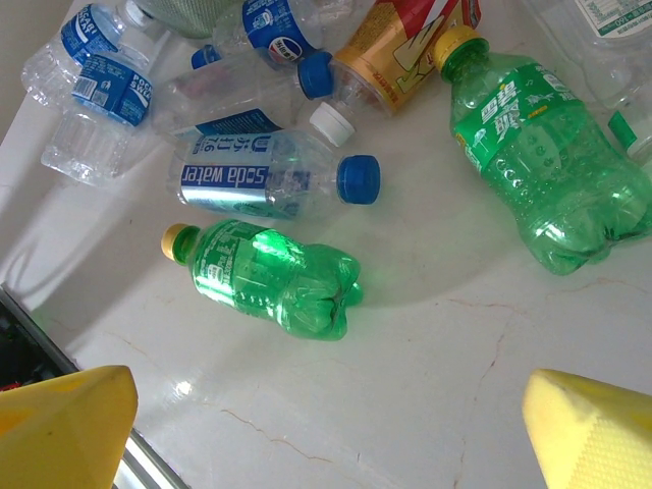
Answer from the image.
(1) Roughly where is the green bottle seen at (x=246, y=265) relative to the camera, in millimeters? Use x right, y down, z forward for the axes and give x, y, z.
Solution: (-49, 13, 252)
